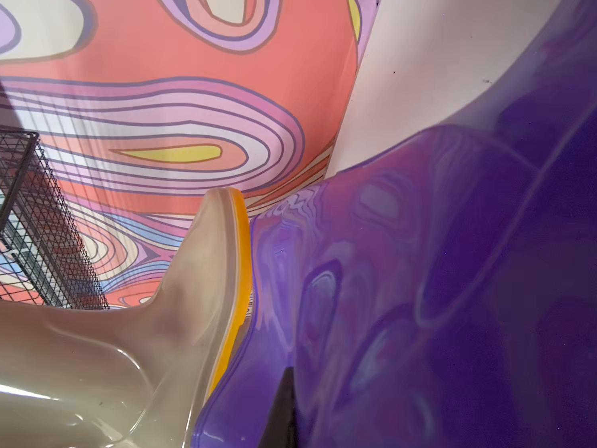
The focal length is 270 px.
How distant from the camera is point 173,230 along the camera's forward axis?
515mm

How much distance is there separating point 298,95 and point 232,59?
10.1 centimetres

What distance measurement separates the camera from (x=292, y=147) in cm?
46.4

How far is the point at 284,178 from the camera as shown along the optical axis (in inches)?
19.81

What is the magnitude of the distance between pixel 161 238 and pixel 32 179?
19.2cm

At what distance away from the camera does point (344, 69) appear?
39.5 cm

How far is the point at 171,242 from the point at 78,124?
238 mm

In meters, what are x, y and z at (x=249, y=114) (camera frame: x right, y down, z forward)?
(-0.073, -0.153, 0.408)

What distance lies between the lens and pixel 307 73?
0.387 meters

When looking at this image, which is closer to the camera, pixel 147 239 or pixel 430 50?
pixel 430 50

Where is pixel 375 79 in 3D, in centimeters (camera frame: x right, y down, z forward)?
(9.7, -16.8, 33.5)

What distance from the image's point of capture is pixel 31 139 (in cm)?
29.5

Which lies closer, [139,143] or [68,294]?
[139,143]

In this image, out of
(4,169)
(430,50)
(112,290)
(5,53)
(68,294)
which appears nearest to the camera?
(430,50)

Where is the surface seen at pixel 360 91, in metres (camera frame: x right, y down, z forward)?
(0.085, -0.168, 0.365)

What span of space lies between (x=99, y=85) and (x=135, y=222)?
21.6 centimetres

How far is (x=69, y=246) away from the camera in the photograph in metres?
0.468

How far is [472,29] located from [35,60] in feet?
1.440

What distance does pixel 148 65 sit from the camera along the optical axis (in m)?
0.335

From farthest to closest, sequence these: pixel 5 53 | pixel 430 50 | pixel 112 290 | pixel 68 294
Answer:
pixel 112 290, pixel 68 294, pixel 5 53, pixel 430 50

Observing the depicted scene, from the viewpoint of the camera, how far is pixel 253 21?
33.3 centimetres

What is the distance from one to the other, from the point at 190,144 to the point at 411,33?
0.322 m
